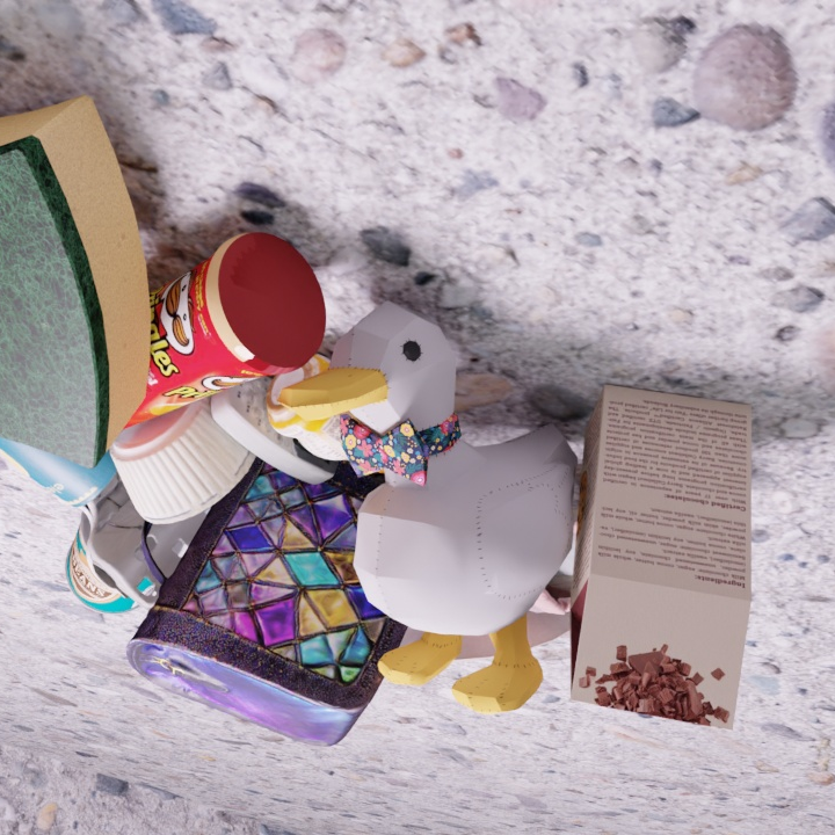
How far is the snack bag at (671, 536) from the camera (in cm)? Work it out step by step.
Endpoints: (676, 394), (652, 714)
True size ≈ 20.7 cm
Size in the image = √((676 − 652)² + (714 − 394)²) = 321 px
Focal length ≈ 1060 px
Depth = focal length × true size / size in the image = 1060 × 20.7 / 321 = 68.4 cm
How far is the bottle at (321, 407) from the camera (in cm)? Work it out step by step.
Endpoints: (266, 404), (348, 457)
True size ≈ 7.0 cm
Size in the image = √((348 − 266)² + (457 − 404)²) = 98 px
Depth = focal length × true size / size in the image = 1060 × 7.0 / 98 = 75.7 cm
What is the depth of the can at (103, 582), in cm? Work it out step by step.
Endpoints: (65, 575), (168, 575)
True size ≈ 10.1 cm
Size in the image = 168 − 65 = 103 px
Depth = focal length × true size / size in the image = 1060 × 10.1 / 103 = 103.9 cm
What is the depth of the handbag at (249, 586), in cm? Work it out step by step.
Endpoints: (350, 467), (227, 712)
True size ≈ 21.7 cm
Size in the image = √((350 − 227)² + (712 − 467)²) = 274 px
Depth = focal length × true size / size in the image = 1060 × 21.7 / 274 = 83.9 cm
